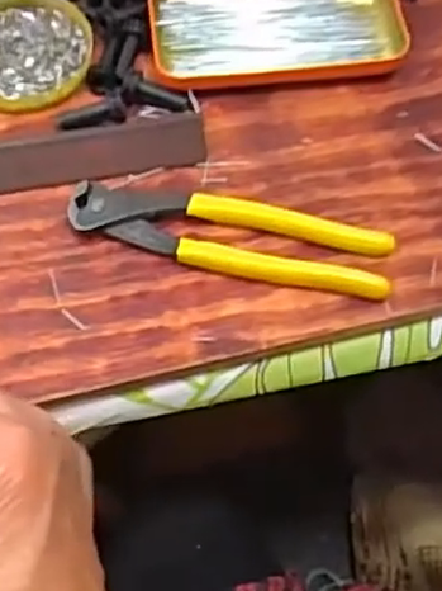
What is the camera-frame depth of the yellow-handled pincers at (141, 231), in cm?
44.2
